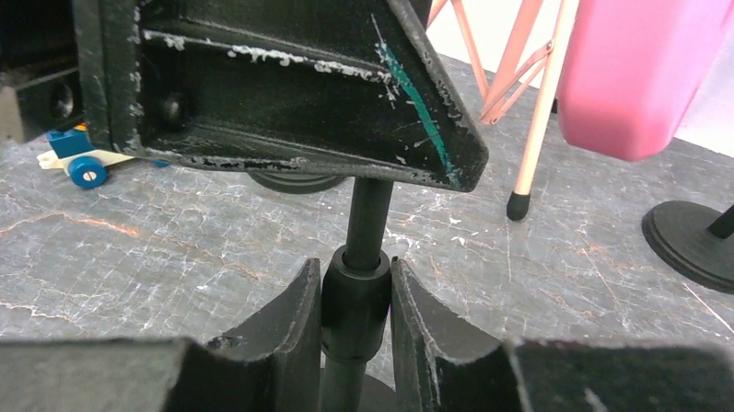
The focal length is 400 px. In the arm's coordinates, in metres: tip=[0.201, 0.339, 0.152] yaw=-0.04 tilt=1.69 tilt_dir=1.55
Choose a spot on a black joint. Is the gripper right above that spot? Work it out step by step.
Black joint: at (355, 290)
Where the gripper would land: (337, 411)
Offset right in the image: about -0.002 m
Offset up in the image: about -0.019 m (measured in the arm's xy plane; from this camera angle, the point appears above the landing spot)
Image right, in the arm's axes = (cos(yaw), sin(yaw)) = (cos(-0.04), sin(-0.04)) = (0.999, -0.040)
Image up, in the arm's axes = (-sin(yaw), cos(yaw)) = (0.040, 0.999)
Move = offset right * image right + offset up * image up = -0.002 * (0.999, -0.040) + (-0.019) * (0.040, 0.999) = (-0.003, -0.019) m
New position = tip + move = (0.201, 0.339) + (-0.003, -0.019) = (0.198, 0.320) m
Distance to move = sqrt((-0.003)^2 + (-0.019)^2) = 0.019 m
Lined up (within 0.02 m)? 0.019 < 0.02, so yes
